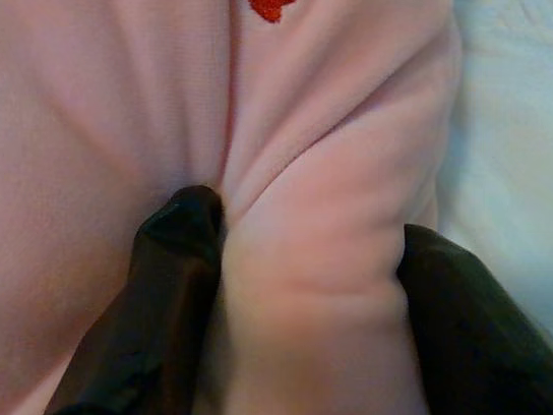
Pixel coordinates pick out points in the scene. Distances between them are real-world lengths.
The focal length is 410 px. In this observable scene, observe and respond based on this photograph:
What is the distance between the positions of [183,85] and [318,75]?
27 millimetres

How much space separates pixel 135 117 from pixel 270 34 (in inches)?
1.25

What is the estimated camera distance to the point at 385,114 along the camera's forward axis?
0.083m

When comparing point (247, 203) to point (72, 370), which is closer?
point (72, 370)

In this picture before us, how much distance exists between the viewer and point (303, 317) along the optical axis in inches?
2.76

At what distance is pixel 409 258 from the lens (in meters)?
0.078

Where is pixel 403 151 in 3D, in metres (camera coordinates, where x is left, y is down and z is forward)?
(-0.025, -0.011, 0.083)

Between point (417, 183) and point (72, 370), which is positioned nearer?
point (72, 370)

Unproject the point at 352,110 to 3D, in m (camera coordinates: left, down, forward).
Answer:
(-0.015, -0.020, 0.083)

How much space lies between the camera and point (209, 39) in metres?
0.079

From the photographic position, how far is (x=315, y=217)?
0.254 ft

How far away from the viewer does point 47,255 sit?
72 millimetres

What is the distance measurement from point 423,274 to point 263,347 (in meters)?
0.031

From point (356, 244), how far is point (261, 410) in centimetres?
3.2

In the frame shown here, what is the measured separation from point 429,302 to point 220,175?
5.0 cm

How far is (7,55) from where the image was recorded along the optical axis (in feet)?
0.227

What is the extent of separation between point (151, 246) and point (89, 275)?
0.054ft

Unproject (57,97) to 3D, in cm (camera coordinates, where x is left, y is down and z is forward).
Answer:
(4.0, -2.0, 7.3)

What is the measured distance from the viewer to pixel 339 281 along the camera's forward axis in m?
0.073

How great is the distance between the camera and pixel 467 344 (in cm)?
6.4
